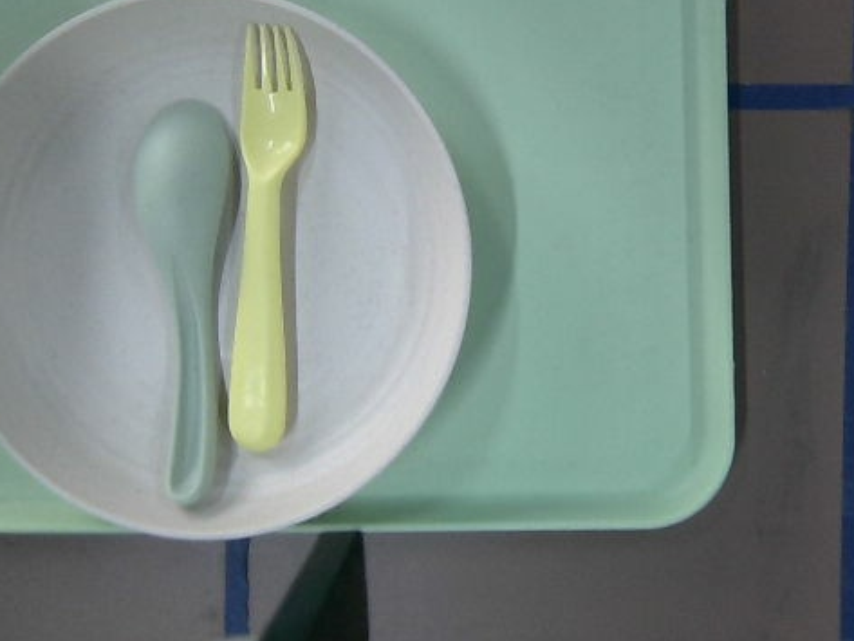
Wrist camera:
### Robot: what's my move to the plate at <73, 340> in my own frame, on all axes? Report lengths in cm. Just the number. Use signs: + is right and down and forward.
-20, 0, 17

